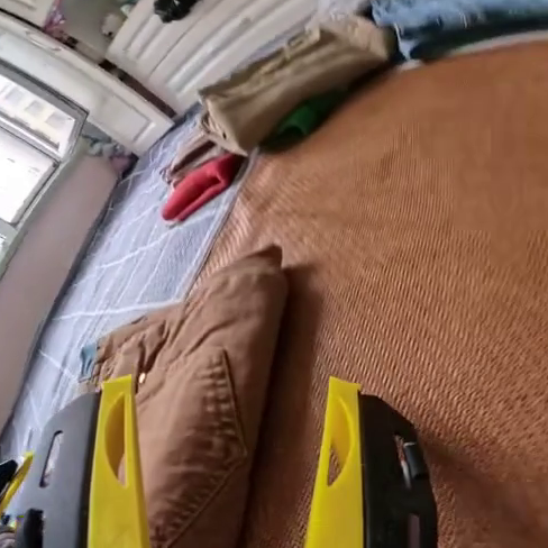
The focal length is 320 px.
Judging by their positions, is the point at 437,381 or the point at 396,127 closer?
the point at 437,381

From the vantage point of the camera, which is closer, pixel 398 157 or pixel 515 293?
pixel 515 293

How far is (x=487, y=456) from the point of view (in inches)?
6.09

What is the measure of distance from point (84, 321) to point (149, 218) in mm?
452

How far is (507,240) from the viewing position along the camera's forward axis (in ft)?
0.82

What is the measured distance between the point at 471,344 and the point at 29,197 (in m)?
2.76

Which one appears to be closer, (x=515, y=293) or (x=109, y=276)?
(x=515, y=293)

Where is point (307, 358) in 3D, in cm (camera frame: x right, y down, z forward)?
(3.4, 8.2, 30.4)

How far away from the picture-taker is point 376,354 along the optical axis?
0.26 meters

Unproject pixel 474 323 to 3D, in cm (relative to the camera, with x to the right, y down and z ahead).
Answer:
(16.3, 2.9, 23.0)

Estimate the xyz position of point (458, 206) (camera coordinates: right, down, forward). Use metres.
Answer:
(0.187, -0.081, 0.304)

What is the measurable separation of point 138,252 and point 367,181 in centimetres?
81.2

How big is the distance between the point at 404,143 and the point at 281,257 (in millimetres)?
236

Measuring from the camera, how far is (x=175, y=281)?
2.120ft

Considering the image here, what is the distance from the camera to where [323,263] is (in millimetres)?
376

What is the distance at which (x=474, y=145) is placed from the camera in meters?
0.34

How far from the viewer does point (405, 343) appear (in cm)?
25.4

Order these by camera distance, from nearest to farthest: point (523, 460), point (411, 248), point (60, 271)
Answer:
1. point (523, 460)
2. point (411, 248)
3. point (60, 271)

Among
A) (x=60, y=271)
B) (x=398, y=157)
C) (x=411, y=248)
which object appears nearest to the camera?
(x=411, y=248)

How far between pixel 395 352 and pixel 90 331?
0.97 meters

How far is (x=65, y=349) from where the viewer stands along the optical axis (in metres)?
1.05

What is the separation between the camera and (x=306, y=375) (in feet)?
0.96

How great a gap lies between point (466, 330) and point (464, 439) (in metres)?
0.09
